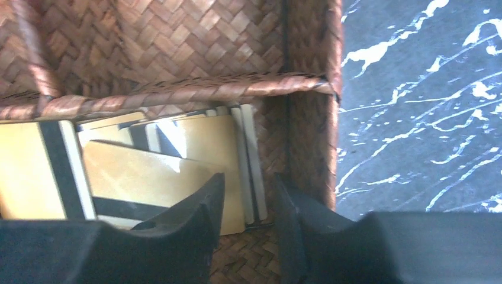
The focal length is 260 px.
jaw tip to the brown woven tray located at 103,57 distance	0.096 m
